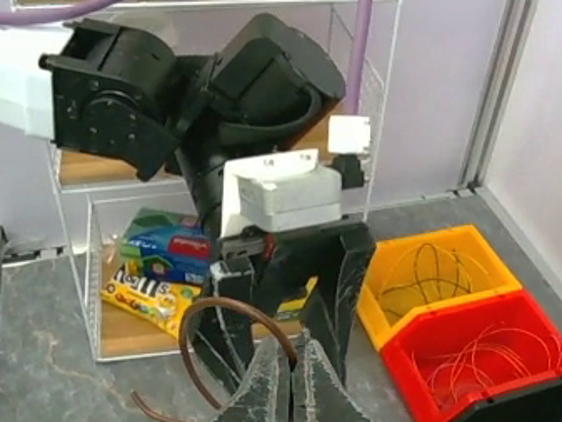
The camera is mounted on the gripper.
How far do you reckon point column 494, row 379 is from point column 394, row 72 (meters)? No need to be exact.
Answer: roughly 0.44 meters
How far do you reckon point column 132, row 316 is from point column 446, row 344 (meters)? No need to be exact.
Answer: roughly 0.38 meters
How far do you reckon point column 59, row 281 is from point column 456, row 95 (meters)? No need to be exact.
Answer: roughly 0.61 meters
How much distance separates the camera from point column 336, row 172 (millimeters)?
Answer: roughly 321 millimeters
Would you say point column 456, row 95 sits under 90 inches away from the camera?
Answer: yes
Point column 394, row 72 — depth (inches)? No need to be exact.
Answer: roughly 36 inches
